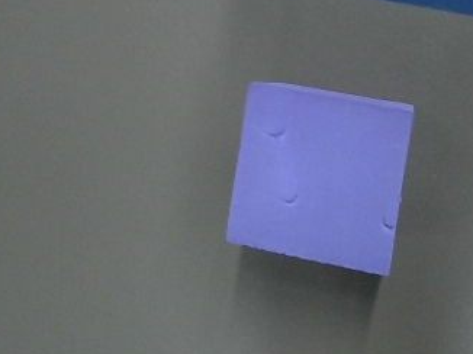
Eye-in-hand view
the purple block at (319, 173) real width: 6.0 cm
